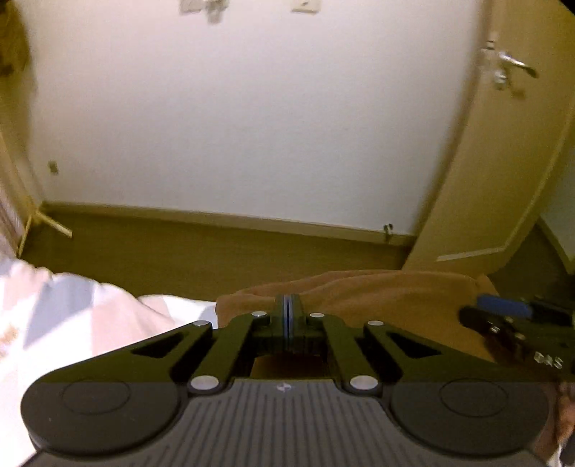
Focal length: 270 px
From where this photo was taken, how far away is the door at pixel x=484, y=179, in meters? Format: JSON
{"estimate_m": 0.724}
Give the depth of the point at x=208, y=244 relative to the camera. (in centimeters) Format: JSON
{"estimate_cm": 128.1}
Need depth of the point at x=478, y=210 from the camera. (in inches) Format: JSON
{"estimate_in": 33.0}
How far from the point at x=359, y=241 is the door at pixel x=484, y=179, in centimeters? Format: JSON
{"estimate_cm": 73.1}
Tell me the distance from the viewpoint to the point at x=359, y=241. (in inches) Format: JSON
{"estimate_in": 53.2}
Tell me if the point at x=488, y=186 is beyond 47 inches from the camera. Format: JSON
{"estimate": false}
